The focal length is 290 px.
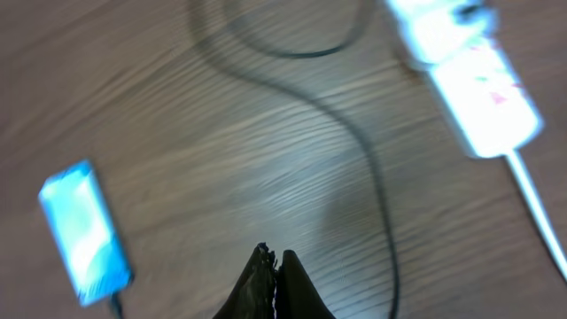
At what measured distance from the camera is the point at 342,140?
0.314 m

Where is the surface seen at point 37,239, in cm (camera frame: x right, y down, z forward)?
(-31.2, 10.4, 36.4)

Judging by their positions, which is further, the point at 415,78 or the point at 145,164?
the point at 145,164

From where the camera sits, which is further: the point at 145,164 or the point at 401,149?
the point at 145,164

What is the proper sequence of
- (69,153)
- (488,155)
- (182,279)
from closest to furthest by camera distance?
1. (488,155)
2. (182,279)
3. (69,153)

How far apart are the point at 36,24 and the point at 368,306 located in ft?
1.778

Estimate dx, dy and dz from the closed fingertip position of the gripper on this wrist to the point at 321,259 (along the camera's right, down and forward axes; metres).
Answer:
(0.044, 0.075, 0.217)

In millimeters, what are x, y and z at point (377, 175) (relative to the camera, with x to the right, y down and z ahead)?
(103, 19, 307)

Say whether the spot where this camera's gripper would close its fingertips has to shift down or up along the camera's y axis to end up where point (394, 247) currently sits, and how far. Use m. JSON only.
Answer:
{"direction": "down", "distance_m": 0.059}

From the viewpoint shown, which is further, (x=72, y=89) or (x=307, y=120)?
(x=72, y=89)

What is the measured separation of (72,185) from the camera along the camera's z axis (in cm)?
35.0

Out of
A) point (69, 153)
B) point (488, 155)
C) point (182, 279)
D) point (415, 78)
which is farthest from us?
point (69, 153)

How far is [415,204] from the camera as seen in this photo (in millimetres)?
300

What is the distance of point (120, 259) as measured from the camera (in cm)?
33.8

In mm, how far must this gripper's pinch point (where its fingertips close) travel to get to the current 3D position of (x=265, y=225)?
231

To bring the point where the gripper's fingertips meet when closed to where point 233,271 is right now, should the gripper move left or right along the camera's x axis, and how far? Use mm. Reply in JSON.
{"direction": "left", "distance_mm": 54}

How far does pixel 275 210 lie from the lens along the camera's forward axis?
1.053ft

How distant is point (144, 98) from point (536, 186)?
17.24 inches

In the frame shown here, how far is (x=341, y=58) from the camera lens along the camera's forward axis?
1.042 ft

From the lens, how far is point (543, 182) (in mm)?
282

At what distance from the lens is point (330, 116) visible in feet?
1.039

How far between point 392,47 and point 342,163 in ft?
0.450

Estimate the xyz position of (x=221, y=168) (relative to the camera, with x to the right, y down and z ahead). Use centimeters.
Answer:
(-6.9, 1.2, 33.2)

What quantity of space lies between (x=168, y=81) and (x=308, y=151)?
0.622 feet

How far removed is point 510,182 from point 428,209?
0.084 meters

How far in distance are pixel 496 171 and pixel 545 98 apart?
0.086 meters

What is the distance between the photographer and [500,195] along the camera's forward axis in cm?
28.8
